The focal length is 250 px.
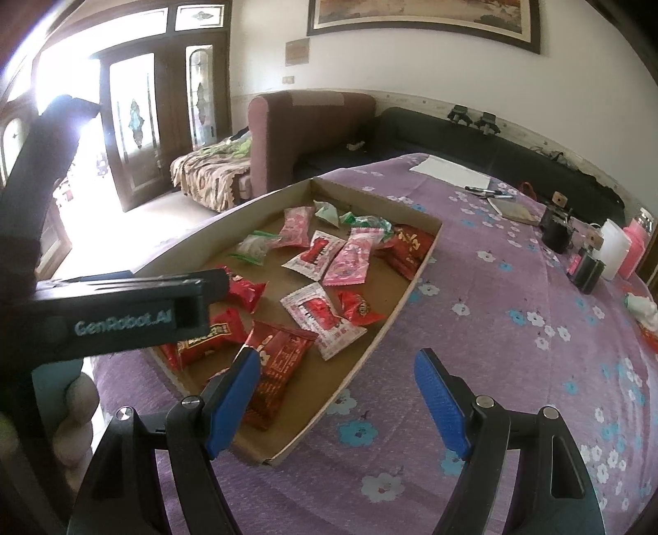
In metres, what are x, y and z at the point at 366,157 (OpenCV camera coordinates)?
(0.193, -0.790, 1.451)

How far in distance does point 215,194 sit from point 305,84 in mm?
1362

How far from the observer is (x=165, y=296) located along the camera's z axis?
0.069 meters

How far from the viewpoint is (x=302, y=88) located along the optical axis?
6.153 ft

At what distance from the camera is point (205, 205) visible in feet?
6.053

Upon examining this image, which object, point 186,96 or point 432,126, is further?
point 186,96

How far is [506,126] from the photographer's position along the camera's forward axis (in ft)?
3.642

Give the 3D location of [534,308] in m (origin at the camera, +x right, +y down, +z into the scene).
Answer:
(0.237, 0.030, 0.232)

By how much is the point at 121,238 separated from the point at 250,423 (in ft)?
7.781

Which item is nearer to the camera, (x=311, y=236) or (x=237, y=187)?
(x=311, y=236)

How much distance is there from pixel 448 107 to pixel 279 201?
1680 mm

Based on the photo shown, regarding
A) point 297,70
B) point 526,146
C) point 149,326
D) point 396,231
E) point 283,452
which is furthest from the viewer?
point 297,70

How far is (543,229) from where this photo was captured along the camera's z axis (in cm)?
38.0

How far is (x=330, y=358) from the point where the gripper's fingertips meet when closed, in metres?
0.057

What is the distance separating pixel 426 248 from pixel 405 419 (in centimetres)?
18.7

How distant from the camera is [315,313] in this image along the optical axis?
19.7 centimetres

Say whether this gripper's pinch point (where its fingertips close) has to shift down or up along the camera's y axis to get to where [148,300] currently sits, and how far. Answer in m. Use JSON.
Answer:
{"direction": "up", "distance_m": 0.031}

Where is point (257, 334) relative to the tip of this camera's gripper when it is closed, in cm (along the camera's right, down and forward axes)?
(-5.6, 0.0, 4.0)

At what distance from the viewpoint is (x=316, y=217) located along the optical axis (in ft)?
1.066

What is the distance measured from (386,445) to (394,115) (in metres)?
1.818

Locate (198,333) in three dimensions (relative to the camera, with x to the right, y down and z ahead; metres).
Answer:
(-0.047, 0.017, 0.076)

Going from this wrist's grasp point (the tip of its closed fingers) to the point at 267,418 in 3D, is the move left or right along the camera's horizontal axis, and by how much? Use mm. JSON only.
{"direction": "left", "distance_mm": 44}

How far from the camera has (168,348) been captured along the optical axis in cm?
15.7

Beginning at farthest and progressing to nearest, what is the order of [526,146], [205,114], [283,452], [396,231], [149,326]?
[205,114], [526,146], [396,231], [283,452], [149,326]

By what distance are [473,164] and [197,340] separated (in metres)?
1.571

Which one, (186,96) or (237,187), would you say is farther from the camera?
(186,96)

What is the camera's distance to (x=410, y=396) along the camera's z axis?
6.45 inches
